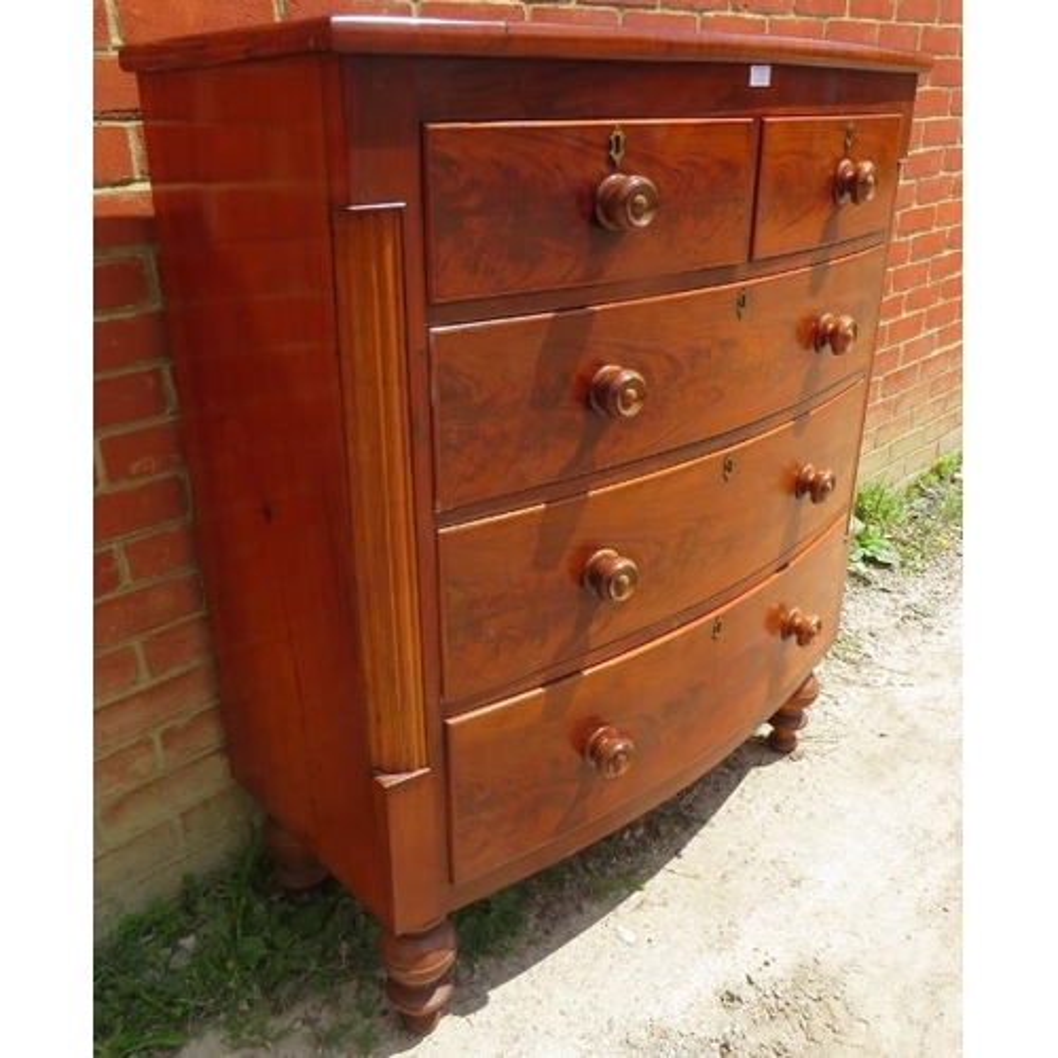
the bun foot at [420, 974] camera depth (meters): 2.3
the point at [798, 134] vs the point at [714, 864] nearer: point at [798, 134]
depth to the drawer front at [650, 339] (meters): 2.2
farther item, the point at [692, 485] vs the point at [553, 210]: point at [692, 485]
